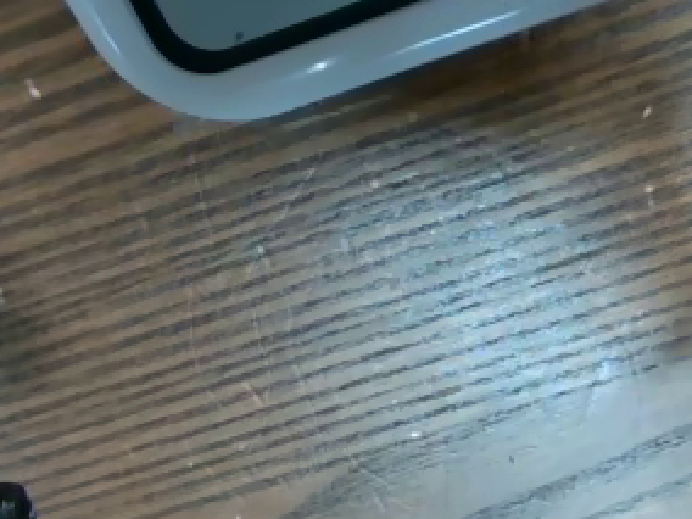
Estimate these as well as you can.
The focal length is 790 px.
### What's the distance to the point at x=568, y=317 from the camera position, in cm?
10.5 cm.

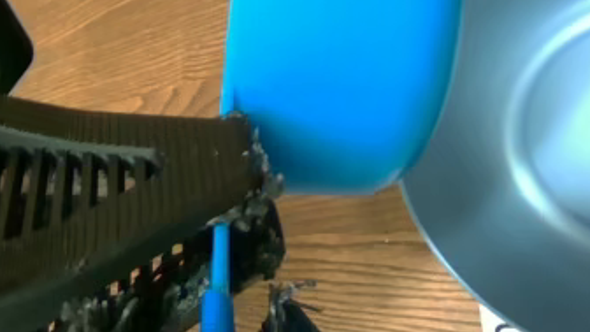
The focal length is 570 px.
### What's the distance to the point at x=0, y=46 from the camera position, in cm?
15.9 cm.

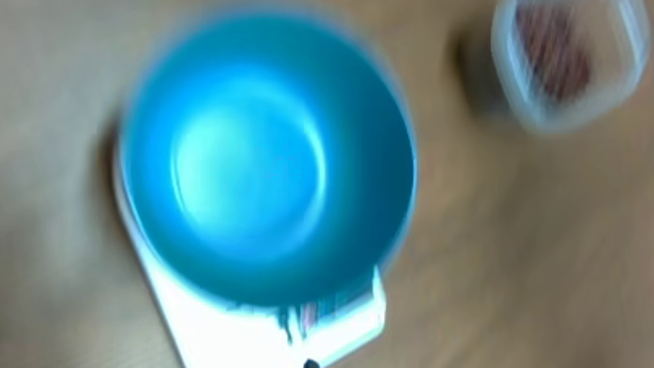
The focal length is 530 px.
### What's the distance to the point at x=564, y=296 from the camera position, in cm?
51.9 cm.

